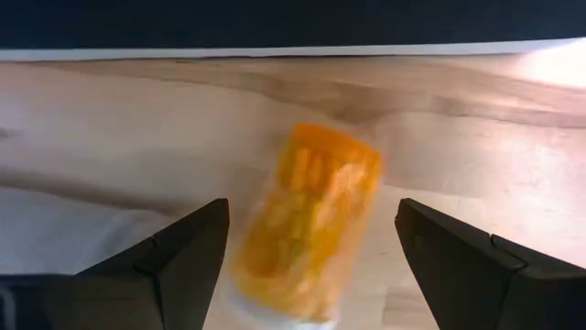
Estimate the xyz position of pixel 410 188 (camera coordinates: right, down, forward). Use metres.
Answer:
(0.055, 0.011, 0.138)

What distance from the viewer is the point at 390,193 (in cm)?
13.9

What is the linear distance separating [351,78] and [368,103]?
1.4 centimetres

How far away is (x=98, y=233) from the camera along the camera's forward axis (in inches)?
5.65

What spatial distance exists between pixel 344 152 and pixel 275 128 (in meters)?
0.038

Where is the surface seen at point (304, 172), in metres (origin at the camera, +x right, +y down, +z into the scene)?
(0.005, 0.003, 0.120)

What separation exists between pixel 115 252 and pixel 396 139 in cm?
14.4

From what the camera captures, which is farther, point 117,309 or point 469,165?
point 469,165

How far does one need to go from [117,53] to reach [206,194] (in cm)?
7.7

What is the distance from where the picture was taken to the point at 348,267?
135 mm

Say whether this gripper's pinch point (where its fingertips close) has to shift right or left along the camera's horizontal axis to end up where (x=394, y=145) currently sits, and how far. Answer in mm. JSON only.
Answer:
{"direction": "right", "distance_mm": 37}

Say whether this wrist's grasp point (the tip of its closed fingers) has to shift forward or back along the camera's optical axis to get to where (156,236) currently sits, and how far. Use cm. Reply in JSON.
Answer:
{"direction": "back", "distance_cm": 3.5}

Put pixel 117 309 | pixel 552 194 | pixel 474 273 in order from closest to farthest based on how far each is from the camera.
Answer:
pixel 117 309, pixel 474 273, pixel 552 194

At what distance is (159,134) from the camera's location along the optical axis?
14.4cm

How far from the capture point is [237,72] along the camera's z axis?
14.4cm

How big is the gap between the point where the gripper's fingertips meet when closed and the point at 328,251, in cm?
2.0

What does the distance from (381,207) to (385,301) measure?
0.043m

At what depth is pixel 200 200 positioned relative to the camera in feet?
0.467

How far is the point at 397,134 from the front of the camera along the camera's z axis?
13.9cm

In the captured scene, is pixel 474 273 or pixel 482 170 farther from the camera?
pixel 482 170

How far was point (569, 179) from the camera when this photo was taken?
0.135 m

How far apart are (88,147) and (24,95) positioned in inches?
1.68

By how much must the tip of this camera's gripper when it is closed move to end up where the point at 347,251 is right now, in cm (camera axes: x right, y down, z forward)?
(1.3, 1.9, 2.1)

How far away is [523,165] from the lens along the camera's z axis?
5.37 inches

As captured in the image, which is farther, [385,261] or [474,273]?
[385,261]

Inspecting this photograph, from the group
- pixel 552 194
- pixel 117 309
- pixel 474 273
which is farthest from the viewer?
pixel 552 194

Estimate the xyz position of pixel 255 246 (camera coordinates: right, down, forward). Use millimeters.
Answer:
(-15, 33, 121)
